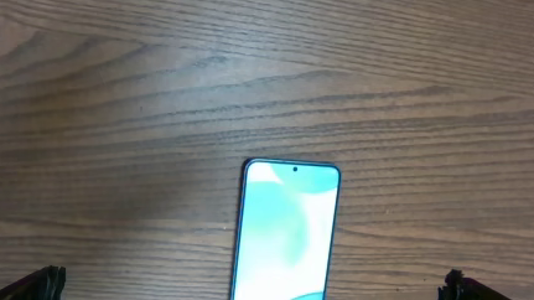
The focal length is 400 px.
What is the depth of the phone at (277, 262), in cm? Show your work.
True size ≈ 7.3 cm
Edge pixels: (235, 258), (327, 267)
Size in the image = sqrt((327 - 235)^2 + (267 - 258)^2) = 92 px
Distance = focal length * true size / size in the image = 400 * 7.3 / 92 = 31.7 cm
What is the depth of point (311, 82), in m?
0.299
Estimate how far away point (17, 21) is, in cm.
24.6
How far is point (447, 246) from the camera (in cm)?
35.2
